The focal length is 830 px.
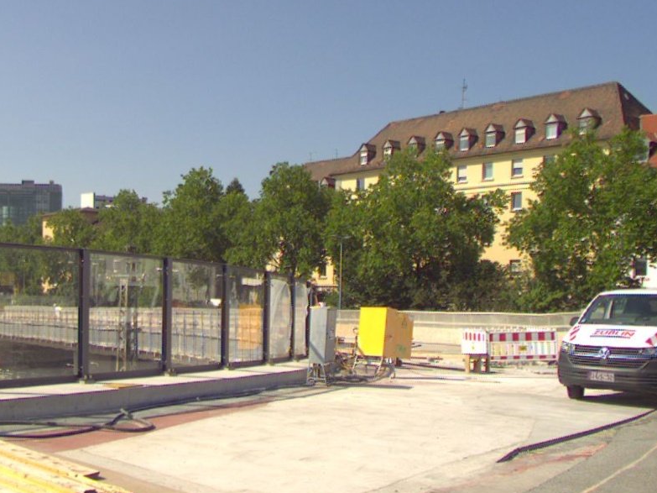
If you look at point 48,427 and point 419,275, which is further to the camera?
point 419,275

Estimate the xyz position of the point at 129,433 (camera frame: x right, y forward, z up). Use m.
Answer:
(-2.19, 8.98, -2.00)

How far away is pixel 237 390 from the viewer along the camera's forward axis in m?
13.3

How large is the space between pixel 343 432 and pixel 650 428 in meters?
3.88

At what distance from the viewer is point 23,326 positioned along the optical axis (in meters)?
60.6

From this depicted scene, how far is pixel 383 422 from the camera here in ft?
36.6

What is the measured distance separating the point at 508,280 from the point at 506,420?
64143 mm

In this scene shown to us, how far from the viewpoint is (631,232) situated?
216 feet

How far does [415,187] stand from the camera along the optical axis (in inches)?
3183

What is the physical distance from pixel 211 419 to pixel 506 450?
3.38 meters

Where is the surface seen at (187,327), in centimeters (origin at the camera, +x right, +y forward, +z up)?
(-689, 4055, -386)

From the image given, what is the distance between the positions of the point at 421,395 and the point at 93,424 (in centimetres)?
691

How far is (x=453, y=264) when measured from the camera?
79405 millimetres

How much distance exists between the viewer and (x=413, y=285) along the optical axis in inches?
3082

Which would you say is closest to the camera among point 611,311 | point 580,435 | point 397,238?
point 580,435

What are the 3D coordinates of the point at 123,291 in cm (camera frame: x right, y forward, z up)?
(-701, 2804, -144)

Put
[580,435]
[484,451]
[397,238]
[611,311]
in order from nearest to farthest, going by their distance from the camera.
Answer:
[484,451], [580,435], [611,311], [397,238]

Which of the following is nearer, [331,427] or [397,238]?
[331,427]

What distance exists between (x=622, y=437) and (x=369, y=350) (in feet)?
29.1

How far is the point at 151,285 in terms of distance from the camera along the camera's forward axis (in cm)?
6984

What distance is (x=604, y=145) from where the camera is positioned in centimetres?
7094

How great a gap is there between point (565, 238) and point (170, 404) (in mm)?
59361

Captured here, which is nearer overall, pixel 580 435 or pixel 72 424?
pixel 72 424
